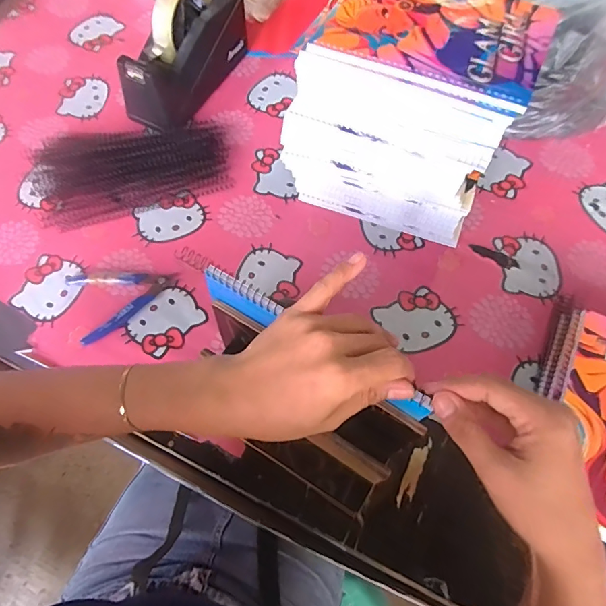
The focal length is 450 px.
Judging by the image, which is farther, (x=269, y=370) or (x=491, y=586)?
(x=491, y=586)

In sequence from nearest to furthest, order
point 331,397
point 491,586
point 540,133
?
point 331,397 → point 491,586 → point 540,133

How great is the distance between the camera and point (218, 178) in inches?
22.85

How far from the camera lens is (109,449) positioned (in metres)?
1.302

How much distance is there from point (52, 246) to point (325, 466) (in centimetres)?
40.8

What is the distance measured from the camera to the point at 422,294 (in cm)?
52.3

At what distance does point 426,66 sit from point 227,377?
0.323m

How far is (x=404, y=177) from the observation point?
0.495 metres

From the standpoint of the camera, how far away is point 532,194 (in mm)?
592

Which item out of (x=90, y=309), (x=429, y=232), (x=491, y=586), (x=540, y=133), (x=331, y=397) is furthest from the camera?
(x=540, y=133)

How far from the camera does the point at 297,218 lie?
566mm

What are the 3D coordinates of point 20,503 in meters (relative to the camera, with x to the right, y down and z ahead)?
(-0.805, 0.572, 1.221)

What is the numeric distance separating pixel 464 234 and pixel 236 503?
40.2 centimetres

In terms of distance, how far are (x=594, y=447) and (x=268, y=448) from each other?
0.966 ft

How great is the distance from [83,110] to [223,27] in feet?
0.749

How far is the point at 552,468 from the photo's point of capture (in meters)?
0.270

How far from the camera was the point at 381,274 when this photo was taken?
1.751 ft

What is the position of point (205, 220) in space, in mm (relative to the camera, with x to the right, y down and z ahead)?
(-122, -102, 559)

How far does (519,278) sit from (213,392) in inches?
15.82

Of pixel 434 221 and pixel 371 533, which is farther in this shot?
pixel 434 221

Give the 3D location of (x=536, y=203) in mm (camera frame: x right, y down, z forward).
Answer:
(291, -124, 586)

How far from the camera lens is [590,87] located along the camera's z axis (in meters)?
0.577

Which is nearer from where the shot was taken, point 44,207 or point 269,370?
point 269,370
